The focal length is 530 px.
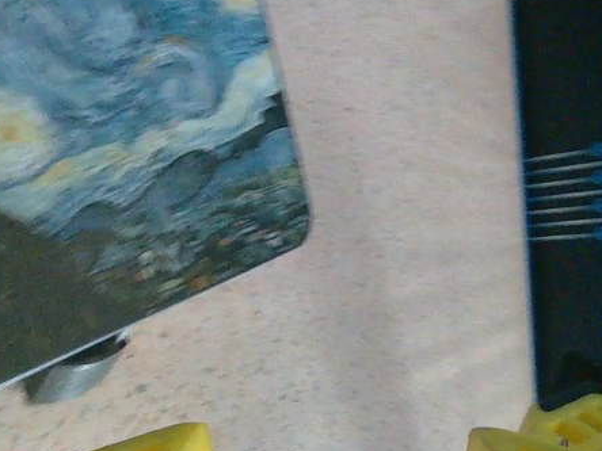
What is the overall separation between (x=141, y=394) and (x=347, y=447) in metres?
0.171

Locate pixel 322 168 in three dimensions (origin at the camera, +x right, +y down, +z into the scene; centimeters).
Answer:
(1.5, -3.8, 35.9)

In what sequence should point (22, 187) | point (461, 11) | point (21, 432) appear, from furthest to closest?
1. point (461, 11)
2. point (21, 432)
3. point (22, 187)

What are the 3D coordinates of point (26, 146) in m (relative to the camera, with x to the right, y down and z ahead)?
(-0.070, -0.020, 0.139)

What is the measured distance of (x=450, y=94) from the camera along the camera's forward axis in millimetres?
533

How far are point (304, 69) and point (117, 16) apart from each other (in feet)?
0.674

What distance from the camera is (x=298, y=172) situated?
22.2cm

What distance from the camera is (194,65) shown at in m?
0.183

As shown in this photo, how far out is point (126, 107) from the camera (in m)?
0.162

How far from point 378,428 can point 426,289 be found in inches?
5.27

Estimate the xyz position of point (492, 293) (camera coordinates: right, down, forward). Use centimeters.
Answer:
(21.7, 7.7, 58.0)

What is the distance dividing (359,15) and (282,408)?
0.969 feet

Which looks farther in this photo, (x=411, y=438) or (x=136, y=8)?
(x=411, y=438)

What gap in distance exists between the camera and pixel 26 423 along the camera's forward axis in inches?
7.95

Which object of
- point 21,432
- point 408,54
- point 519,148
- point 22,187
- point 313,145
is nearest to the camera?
point 22,187

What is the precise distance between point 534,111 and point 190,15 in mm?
659

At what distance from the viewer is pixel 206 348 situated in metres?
0.270

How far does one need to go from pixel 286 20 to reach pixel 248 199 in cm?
19.1

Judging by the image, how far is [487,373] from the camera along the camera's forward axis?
21.71 inches

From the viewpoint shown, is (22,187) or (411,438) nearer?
(22,187)

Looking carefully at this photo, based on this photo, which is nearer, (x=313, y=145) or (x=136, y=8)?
(x=136, y=8)

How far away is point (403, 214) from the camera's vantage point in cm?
43.9

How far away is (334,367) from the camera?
1.146 feet
